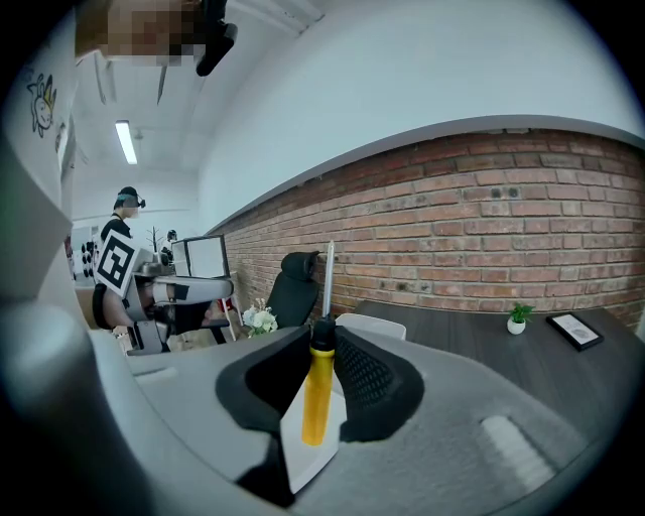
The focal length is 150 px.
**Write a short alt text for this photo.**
A wide-angle view from a robot gripper in a white room with a brick wall, a dark table and a person in the background.

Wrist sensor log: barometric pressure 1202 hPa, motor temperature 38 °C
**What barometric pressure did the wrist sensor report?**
The wrist sensor reported a barometric pressure of 1202 hPa.

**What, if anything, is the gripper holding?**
The gripper is holding a screwdriver with a yellow and black handle.

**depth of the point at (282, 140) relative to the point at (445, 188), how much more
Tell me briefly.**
By about 32.1 cm.

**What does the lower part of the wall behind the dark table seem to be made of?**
Reddish-brown brick

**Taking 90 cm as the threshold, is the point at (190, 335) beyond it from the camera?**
Yes.

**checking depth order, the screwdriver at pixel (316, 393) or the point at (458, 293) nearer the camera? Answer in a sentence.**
That would be the screwdriver at pixel (316, 393).

